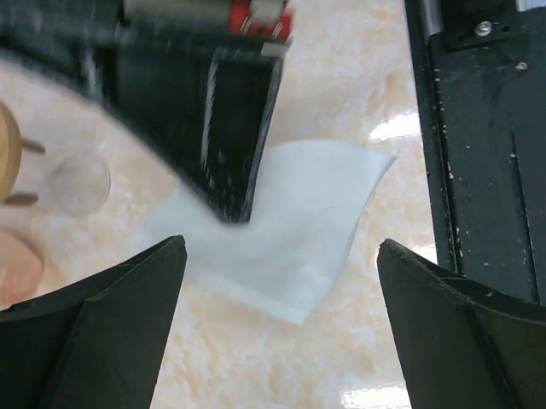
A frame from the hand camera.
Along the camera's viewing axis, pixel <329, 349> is 343 millimetres out.
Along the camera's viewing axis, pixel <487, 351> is 69 millimetres out.
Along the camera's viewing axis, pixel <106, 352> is 85 millimetres out.
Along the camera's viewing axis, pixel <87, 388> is 78 millimetres out.
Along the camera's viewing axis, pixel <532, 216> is 310 millimetres out.
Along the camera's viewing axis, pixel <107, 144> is 416 millimetres out.
